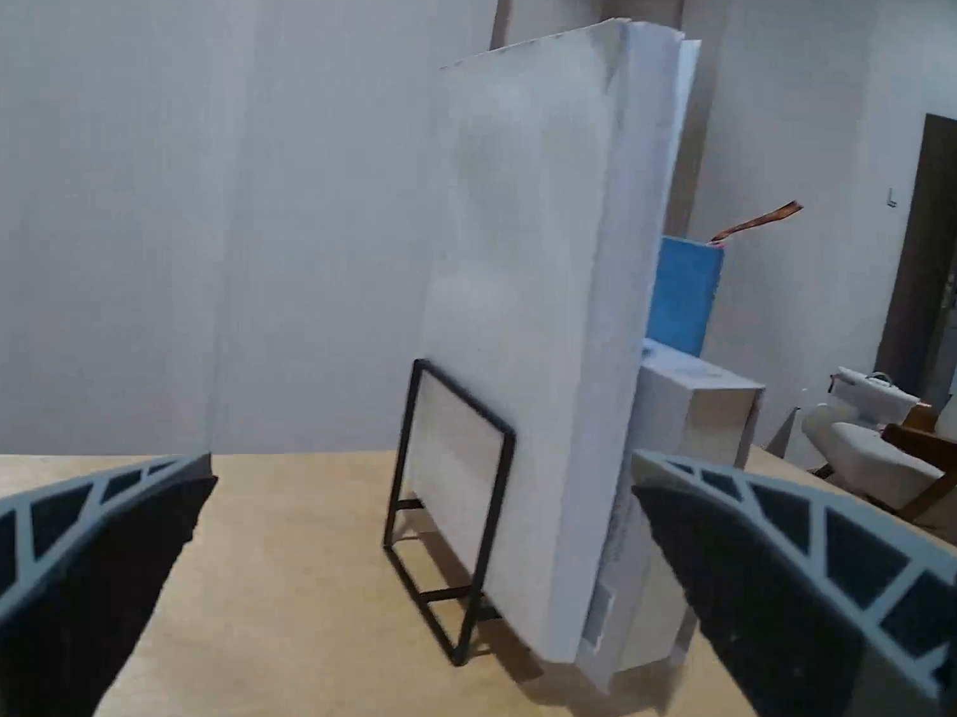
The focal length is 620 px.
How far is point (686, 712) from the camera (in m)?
0.301
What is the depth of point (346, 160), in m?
1.347
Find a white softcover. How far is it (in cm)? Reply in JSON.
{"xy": [557, 130], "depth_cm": 26.7}
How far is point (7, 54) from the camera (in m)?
1.170
